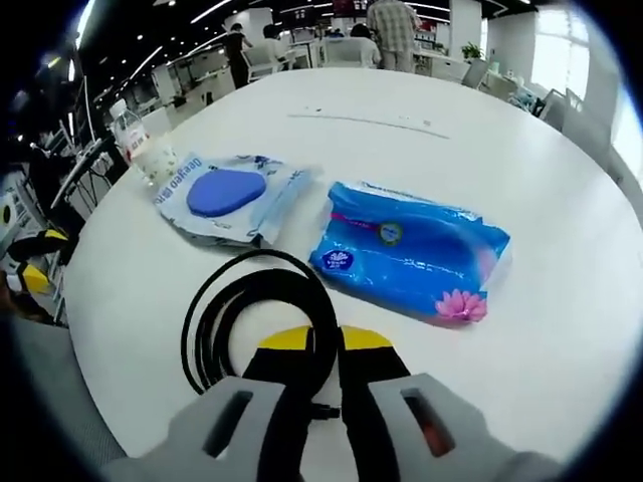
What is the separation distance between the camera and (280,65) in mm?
2006

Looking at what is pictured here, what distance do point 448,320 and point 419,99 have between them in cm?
46.5

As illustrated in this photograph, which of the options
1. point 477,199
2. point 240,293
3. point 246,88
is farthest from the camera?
point 246,88

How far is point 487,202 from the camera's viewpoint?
17.4 centimetres

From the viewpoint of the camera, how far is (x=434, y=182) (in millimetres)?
198

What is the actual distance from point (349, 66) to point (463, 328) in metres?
2.48

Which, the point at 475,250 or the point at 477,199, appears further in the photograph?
the point at 477,199

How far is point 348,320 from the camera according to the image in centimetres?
12.9

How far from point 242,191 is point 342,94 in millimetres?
368

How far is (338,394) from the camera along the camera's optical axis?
0.10 metres

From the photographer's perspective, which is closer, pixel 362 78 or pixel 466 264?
pixel 466 264

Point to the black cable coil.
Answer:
(251,312)

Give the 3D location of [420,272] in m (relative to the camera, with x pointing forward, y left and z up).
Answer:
(0.126, -0.062, -0.023)

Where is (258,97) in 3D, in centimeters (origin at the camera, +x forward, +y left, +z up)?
(48.4, 18.5, 39.5)

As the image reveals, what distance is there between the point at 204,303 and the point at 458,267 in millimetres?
189

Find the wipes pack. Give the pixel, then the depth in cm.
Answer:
[406, 250], 13.3 cm

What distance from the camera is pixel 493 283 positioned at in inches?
4.94

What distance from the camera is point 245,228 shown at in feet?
0.55

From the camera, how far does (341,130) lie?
0.28 metres
